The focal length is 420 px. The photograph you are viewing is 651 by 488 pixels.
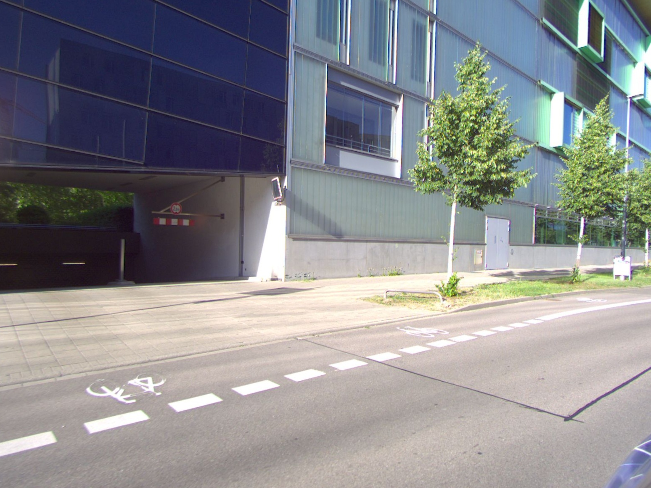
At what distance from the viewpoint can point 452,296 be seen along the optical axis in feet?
38.5

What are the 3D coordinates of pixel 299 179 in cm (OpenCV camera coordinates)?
(-87, -205, 1383)

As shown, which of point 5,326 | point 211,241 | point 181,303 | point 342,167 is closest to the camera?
point 5,326

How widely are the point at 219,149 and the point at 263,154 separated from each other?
149 cm

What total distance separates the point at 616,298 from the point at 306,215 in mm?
10177

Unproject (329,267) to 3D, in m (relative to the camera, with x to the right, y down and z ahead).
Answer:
(0.12, 0.78, 14.61)

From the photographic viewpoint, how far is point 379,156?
647 inches

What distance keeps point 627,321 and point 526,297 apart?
12.2 feet

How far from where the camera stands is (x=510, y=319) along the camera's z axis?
29.8ft

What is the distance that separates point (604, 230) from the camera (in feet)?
142

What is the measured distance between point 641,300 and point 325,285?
9541 millimetres

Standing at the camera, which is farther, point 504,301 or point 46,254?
point 46,254

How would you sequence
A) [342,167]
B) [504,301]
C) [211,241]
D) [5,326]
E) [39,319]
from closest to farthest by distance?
[5,326], [39,319], [504,301], [342,167], [211,241]

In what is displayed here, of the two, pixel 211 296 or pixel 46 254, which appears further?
pixel 46 254

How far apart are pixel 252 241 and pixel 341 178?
385 centimetres

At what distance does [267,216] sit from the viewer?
537 inches

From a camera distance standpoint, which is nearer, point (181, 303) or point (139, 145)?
point (181, 303)

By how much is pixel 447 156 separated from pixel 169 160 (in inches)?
304

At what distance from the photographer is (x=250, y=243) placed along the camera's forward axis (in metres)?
14.5

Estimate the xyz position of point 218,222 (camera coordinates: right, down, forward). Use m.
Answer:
(-4.26, -0.80, 16.39)

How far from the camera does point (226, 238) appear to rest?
15.8 metres

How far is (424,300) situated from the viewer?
11.2 meters

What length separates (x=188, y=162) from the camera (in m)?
11.1
